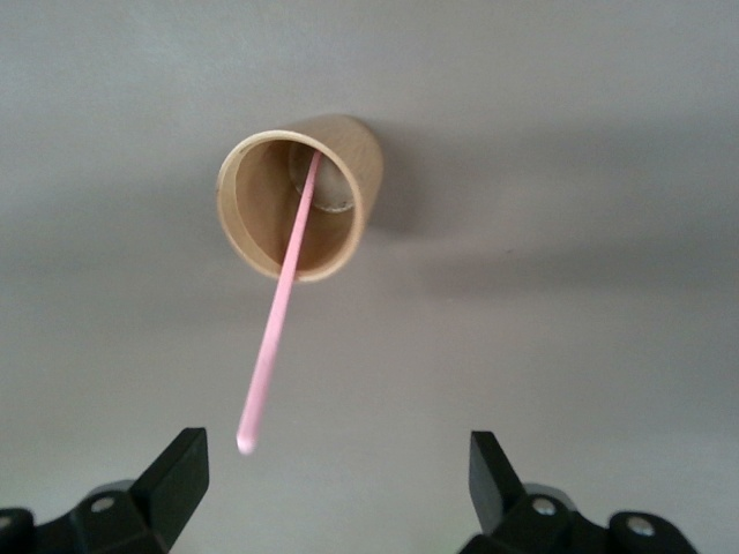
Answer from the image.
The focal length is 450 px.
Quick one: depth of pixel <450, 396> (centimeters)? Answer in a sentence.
Its depth is about 42.7 cm.
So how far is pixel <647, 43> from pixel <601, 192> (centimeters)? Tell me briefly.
10.1 cm
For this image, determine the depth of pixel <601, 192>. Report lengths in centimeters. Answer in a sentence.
The depth is 33.7 cm.
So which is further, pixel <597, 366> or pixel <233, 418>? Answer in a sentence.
Pixel <233, 418>, it's more distant.
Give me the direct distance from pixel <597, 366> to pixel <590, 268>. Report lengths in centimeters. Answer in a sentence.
It comes to 9.7 cm.
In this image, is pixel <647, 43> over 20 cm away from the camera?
Yep.
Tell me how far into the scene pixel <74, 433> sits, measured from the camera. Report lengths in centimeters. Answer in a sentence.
It's 50.4 cm away.
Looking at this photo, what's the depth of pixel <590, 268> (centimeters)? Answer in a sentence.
The camera is 36.2 cm from pixel <590, 268>.
